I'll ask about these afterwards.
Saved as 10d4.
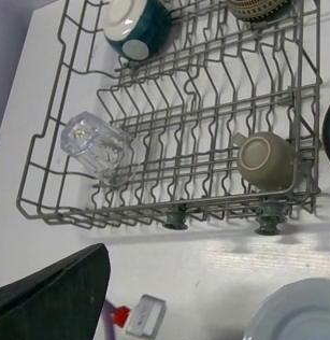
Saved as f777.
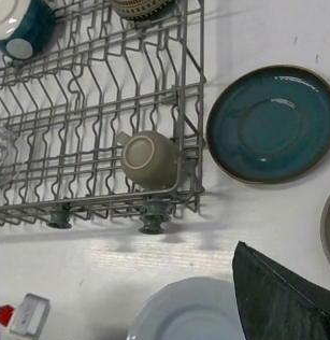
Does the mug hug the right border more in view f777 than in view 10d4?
no
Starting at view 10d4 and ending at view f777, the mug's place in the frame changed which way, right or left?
left
